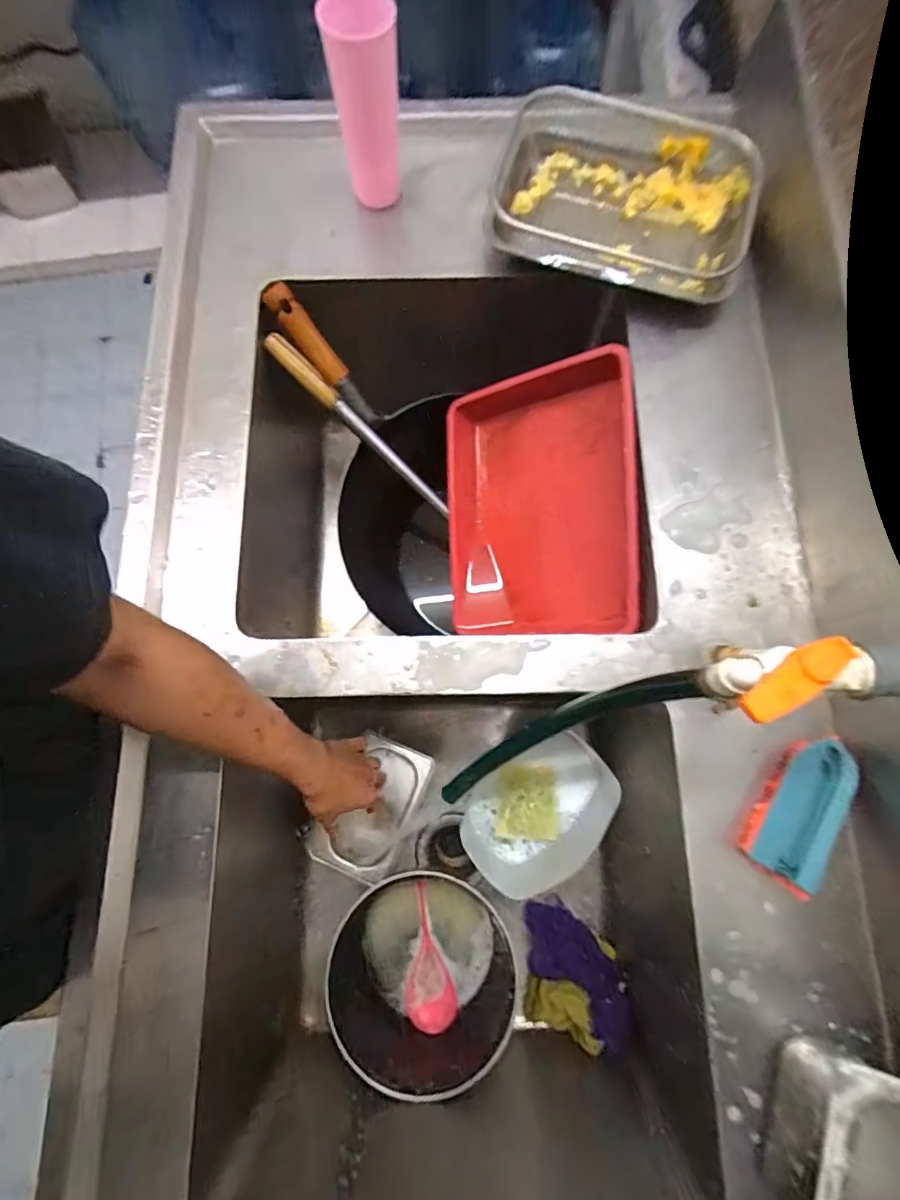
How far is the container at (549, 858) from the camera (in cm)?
63.7
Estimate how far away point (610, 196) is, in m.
0.543
